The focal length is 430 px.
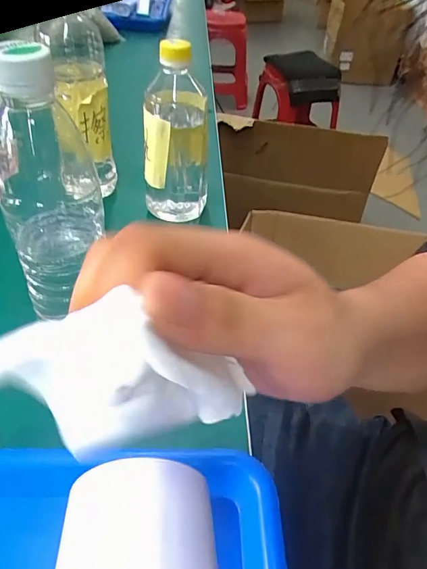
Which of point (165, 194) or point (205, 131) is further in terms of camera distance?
point (165, 194)

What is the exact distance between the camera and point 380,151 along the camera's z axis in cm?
115.4

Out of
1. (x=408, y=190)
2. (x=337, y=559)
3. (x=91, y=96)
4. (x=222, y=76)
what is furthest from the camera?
(x=222, y=76)

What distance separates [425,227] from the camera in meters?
1.288

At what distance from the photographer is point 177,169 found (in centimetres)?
47.6

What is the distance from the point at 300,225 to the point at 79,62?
27.18 inches

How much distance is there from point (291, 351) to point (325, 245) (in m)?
0.925

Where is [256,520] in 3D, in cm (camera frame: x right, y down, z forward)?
(2.6, 14.1, 25.8)

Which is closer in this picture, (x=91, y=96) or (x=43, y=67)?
(x=43, y=67)

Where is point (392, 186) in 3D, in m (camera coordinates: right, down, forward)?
(0.497, -0.272, 1.191)

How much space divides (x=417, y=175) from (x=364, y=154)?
190 millimetres

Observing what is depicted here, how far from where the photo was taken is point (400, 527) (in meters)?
0.315

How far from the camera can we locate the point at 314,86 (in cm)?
161.8

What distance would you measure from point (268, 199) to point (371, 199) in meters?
0.289

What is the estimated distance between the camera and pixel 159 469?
0.484 ft

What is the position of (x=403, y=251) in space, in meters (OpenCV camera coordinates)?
(0.460, -0.081, 1.039)

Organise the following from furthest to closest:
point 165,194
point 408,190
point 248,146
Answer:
point 408,190, point 248,146, point 165,194

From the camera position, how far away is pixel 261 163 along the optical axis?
1113 millimetres

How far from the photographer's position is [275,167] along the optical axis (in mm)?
1128

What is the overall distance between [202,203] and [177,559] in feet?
1.402

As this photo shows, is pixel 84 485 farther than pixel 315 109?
No

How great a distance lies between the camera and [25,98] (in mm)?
223

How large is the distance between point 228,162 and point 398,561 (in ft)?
3.064
